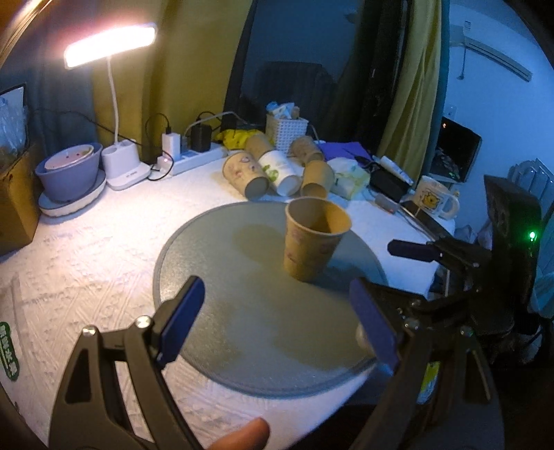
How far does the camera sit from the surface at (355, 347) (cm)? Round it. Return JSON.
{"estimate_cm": 18}
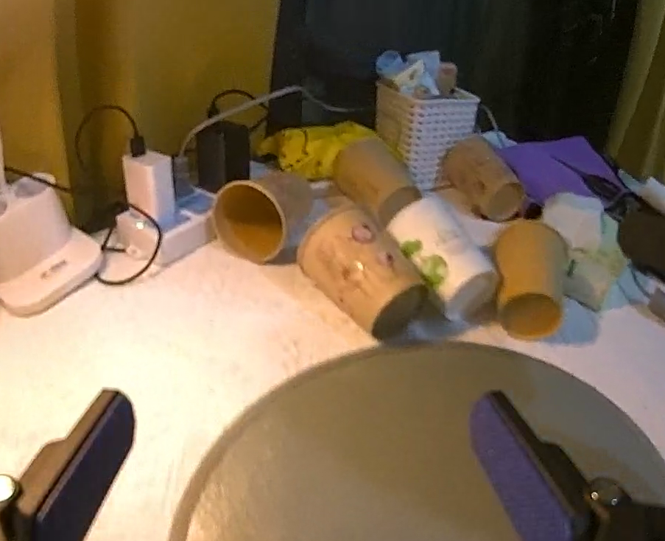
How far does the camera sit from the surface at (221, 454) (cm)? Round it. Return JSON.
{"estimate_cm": 23}
